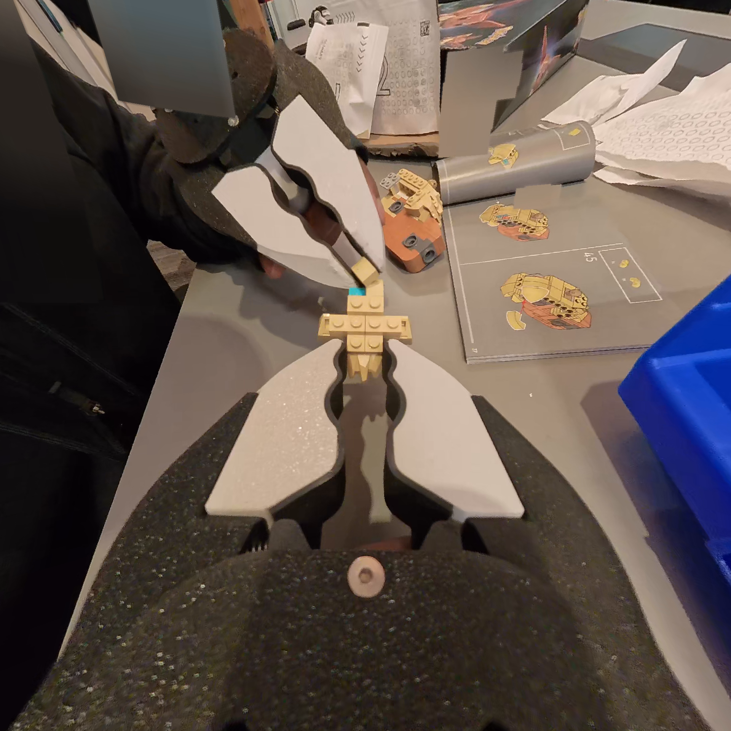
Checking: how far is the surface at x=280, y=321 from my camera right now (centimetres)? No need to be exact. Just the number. 26
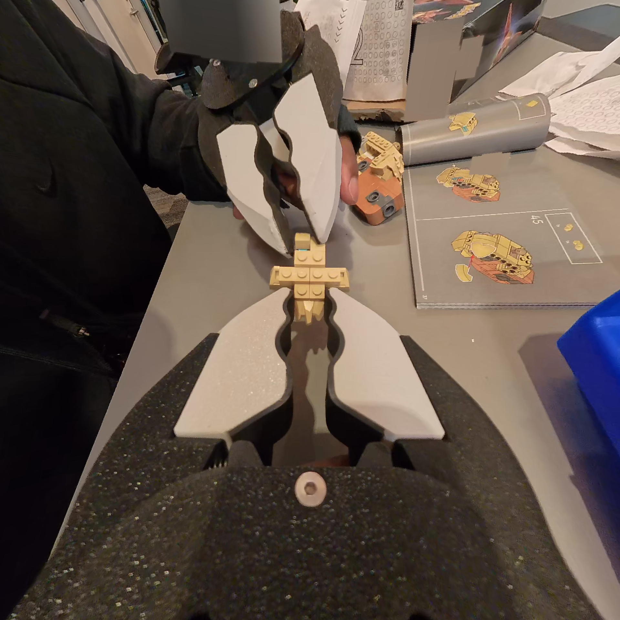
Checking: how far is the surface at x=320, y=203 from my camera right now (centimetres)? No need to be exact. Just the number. 13
